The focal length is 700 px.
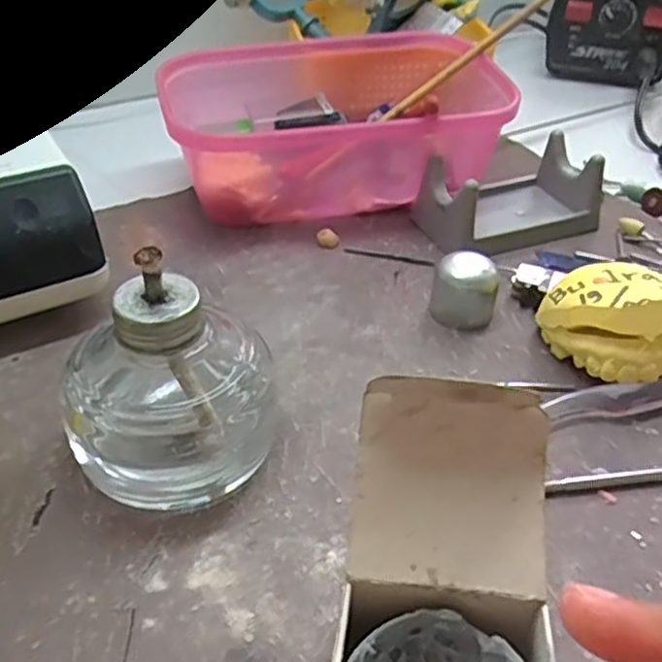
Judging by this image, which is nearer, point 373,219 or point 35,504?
point 35,504

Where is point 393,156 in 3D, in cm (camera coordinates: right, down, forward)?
(3.9, -10.8, 43.6)

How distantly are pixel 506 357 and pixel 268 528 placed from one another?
13.6 centimetres

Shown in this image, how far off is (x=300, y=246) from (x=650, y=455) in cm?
20.3

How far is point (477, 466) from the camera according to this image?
0.648 ft

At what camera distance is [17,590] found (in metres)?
0.222

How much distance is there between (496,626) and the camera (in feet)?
0.617

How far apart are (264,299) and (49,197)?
4.23 inches

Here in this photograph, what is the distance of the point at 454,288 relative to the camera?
1.056ft

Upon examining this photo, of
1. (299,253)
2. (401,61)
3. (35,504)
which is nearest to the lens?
(35,504)

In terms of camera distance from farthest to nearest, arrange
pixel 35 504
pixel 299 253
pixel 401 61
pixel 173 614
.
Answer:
pixel 401 61 → pixel 299 253 → pixel 35 504 → pixel 173 614

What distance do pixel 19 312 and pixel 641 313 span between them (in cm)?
26.0

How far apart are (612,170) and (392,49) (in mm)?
193

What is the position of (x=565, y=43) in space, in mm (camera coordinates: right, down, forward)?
(196, -241, 586)

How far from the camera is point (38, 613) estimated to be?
0.708ft

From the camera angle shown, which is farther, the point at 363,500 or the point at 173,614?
the point at 173,614

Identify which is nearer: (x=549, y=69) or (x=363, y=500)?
(x=363, y=500)

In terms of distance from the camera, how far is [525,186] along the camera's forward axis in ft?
1.413

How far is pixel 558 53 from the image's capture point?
1.944 feet

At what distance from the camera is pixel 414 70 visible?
46.1cm

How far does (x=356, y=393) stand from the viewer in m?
0.293

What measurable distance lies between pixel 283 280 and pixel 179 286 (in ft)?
0.410

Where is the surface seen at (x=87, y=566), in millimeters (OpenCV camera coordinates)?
(-79, 77, 229)
